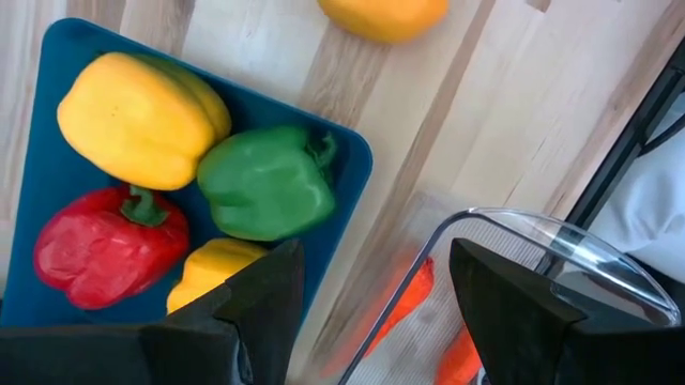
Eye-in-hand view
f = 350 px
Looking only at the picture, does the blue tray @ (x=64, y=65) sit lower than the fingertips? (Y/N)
N.
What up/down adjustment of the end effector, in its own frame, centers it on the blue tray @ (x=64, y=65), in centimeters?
It's 5.9 cm up in the gripper's frame.
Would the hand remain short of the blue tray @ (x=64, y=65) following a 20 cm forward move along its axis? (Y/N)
N.
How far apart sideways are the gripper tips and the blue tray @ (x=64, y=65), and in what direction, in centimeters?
About 16.7 cm to the left, I think.
